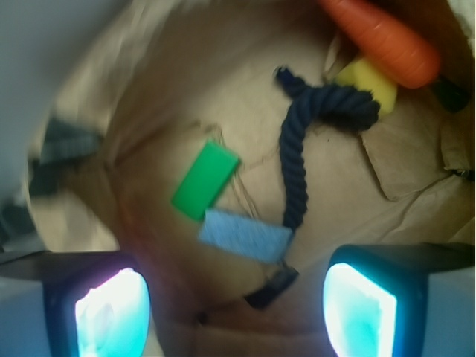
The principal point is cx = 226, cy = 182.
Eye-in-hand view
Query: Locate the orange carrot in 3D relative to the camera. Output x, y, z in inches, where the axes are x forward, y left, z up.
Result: [5.3, -3.7, 3.3]
